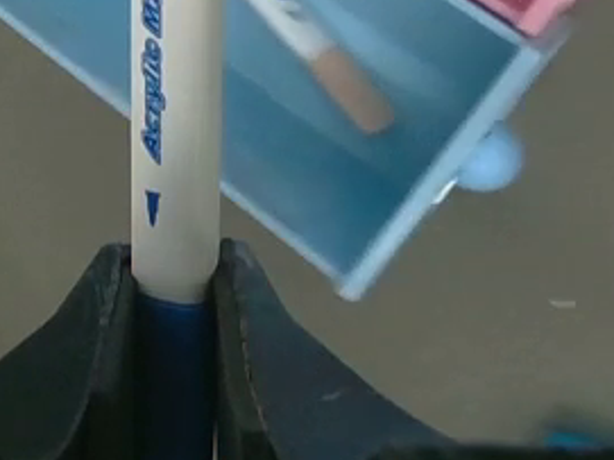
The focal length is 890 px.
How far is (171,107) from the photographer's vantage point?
0.379ft

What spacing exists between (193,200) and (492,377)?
7.80 inches

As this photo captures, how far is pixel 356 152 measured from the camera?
286 millimetres

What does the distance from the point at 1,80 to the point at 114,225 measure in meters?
0.072

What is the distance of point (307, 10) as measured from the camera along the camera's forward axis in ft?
0.913

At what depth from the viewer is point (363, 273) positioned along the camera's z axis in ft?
0.715

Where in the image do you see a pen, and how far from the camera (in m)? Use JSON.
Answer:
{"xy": [307, 46], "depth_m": 0.272}

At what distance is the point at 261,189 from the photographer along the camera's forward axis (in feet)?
0.786

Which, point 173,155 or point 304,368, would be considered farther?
point 173,155

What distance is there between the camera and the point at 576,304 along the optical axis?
11.12 inches

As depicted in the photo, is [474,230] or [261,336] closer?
[261,336]

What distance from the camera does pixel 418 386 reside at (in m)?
0.305

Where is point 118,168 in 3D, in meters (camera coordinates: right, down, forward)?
(-0.069, -0.022, 0.320)

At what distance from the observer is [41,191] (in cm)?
33.3

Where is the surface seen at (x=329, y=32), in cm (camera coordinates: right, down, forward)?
(0.7, -6.2, 27.8)

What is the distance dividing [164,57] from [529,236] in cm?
18.9

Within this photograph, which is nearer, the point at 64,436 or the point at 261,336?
the point at 64,436

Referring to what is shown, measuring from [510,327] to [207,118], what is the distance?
0.194 m
